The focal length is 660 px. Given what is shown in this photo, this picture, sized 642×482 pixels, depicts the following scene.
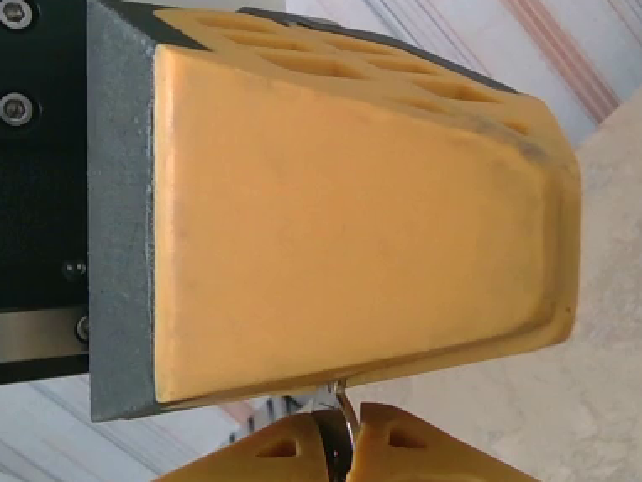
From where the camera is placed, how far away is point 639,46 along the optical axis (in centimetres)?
68.2

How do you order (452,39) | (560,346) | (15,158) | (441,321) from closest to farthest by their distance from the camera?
1. (441,321)
2. (15,158)
3. (560,346)
4. (452,39)

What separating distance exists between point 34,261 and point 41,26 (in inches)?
1.54

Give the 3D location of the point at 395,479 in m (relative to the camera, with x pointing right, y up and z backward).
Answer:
(0.008, -0.026, -0.074)

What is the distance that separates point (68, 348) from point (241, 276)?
0.076 metres

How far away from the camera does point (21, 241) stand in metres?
0.112

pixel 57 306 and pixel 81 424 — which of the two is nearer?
pixel 57 306

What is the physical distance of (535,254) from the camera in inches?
2.05

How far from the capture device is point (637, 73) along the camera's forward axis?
690 millimetres

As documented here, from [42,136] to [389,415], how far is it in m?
0.070

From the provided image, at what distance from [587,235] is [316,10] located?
13.10 inches

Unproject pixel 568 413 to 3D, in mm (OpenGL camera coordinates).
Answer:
(164, -114, -432)

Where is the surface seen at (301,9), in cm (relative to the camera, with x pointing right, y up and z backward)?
(-1.9, 22.8, -63.6)

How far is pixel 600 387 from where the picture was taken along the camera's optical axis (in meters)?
0.426

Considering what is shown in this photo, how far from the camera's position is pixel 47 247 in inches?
4.48

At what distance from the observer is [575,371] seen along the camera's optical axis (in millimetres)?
451

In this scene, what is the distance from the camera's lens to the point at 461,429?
499 millimetres

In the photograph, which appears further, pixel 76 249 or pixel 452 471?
pixel 76 249

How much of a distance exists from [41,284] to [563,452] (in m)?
0.382

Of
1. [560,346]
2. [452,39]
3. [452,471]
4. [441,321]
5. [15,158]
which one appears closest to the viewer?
[441,321]

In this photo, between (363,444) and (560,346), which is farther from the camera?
(560,346)

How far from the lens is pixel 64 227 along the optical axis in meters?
0.114

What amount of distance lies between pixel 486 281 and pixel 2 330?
0.093m
